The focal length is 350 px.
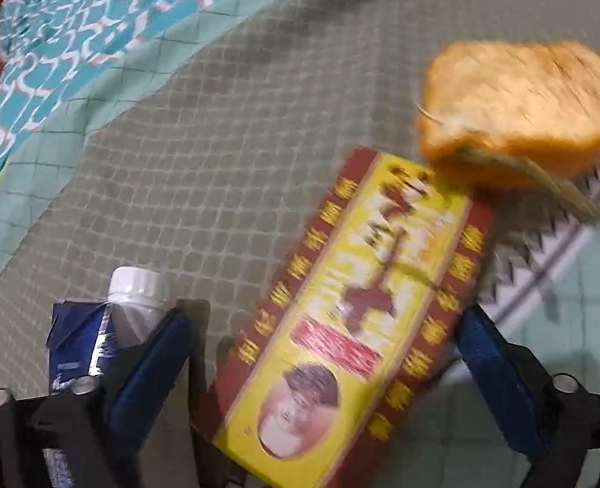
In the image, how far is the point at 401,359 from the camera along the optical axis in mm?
95

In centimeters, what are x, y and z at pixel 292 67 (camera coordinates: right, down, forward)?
(-0.6, -10.6, 19.3)

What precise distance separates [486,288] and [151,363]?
11.6cm

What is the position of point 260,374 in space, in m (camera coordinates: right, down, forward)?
(-0.013, 0.041, 0.104)

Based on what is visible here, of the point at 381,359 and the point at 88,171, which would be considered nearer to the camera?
the point at 381,359

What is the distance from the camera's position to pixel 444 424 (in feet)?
0.34

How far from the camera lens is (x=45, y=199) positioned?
218 millimetres

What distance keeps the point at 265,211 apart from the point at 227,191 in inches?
1.02

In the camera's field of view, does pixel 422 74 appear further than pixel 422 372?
Yes

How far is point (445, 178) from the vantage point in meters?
0.11

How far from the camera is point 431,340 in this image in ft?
0.31

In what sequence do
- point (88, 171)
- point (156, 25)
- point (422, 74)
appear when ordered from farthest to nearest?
1. point (156, 25)
2. point (88, 171)
3. point (422, 74)

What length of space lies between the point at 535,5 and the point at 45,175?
399 mm

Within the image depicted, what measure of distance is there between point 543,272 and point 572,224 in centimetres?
2.7

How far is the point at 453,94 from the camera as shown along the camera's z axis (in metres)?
0.10

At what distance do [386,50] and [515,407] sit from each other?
19.0 centimetres

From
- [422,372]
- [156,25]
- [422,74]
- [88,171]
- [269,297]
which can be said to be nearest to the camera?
[422,372]

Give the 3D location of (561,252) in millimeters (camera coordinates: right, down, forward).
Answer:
(103, 5, 110)

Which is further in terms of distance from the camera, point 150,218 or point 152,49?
point 152,49

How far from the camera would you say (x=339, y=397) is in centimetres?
9.5

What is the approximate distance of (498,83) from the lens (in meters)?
0.10

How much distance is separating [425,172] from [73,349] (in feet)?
0.47

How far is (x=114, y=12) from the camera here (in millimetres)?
434
